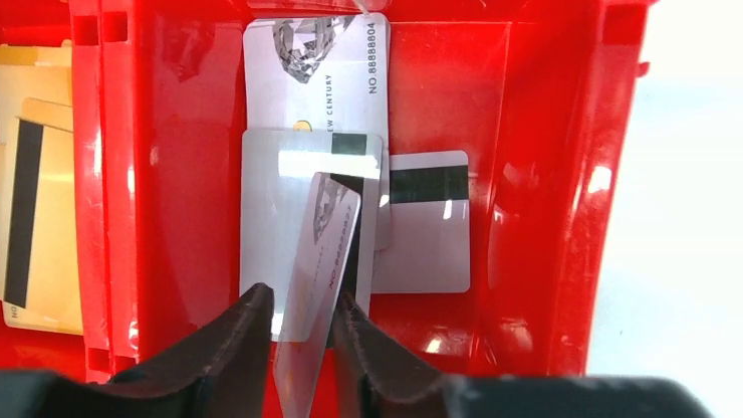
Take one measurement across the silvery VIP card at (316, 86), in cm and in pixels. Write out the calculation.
True size ≈ 5.3 cm
Edges: (246, 86), (387, 86)
Size in pixels = 387 - 246 = 141 px
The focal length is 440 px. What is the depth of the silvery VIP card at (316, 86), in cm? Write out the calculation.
Distance = focal length * true size / size in pixels = 440 * 5.3 / 141 = 16.5 cm
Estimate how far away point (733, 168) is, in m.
0.145
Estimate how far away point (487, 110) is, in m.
0.154
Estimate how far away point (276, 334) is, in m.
0.172
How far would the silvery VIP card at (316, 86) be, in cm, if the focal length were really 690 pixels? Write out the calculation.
Distance = focal length * true size / size in pixels = 690 * 5.3 / 141 = 25.9 cm
